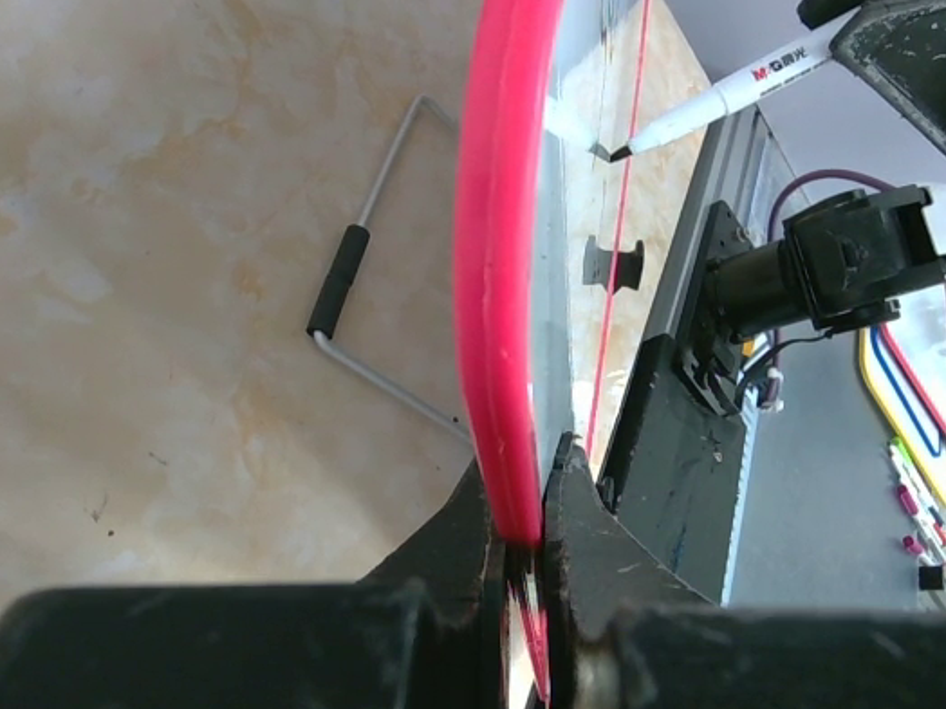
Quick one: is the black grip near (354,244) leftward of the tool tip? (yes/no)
yes
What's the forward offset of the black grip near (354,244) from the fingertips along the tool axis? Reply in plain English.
Projected onto the approach axis, the distance from the fingertips to the black grip near (354,244) comes to 5.9 inches.
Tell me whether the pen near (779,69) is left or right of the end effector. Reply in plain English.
The lateral correction needed for the pen near (779,69) is to the right.
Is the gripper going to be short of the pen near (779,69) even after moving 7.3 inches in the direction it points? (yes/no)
no
